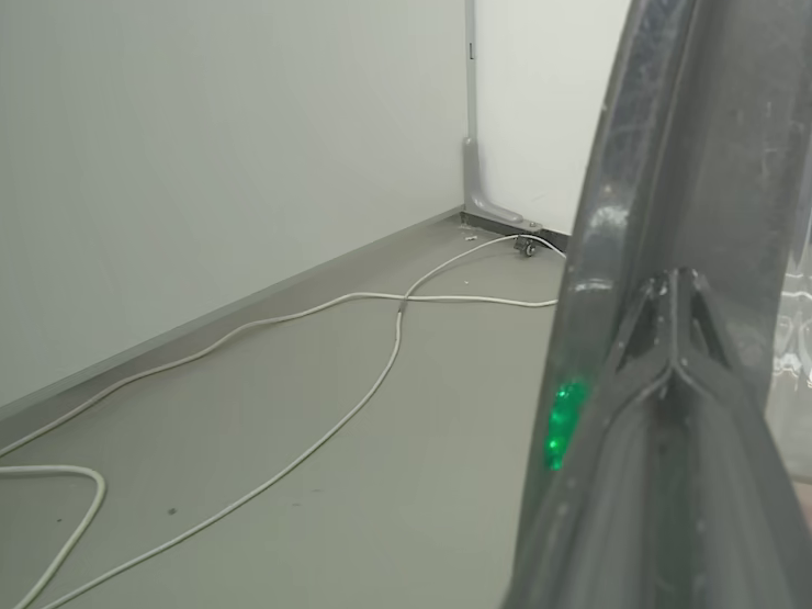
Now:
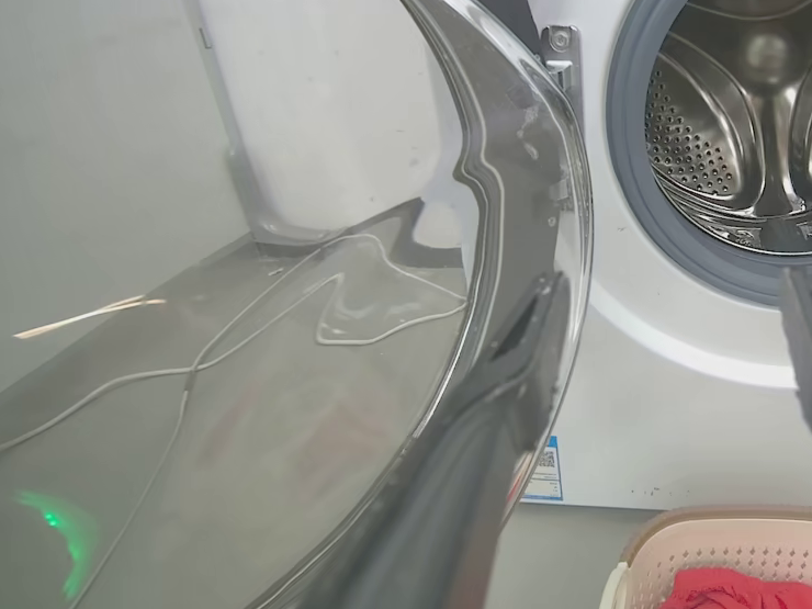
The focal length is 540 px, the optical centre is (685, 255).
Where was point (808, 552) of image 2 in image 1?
out of view
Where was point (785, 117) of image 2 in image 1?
out of view
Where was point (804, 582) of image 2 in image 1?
out of view
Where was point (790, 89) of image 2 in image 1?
out of view
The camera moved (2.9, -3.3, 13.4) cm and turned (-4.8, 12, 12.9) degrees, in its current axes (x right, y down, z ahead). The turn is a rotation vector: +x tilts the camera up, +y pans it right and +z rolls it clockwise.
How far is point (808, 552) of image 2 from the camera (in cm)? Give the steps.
Match in image 1: out of view, so can't triangulate
Depth by eye ≈ 51.9 cm
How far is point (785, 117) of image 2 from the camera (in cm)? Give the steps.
Match in image 1: out of view, so can't triangulate
Depth by eye ≈ 81.3 cm
